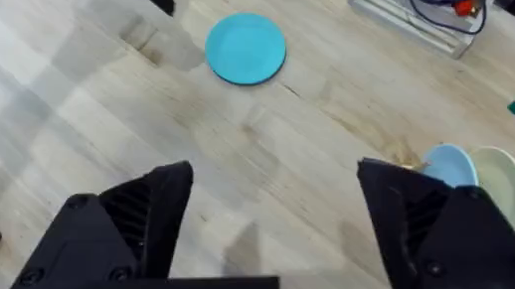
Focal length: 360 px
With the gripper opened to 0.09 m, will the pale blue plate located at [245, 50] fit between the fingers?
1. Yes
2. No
2
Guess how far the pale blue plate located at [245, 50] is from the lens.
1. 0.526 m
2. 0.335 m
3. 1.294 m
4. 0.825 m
1
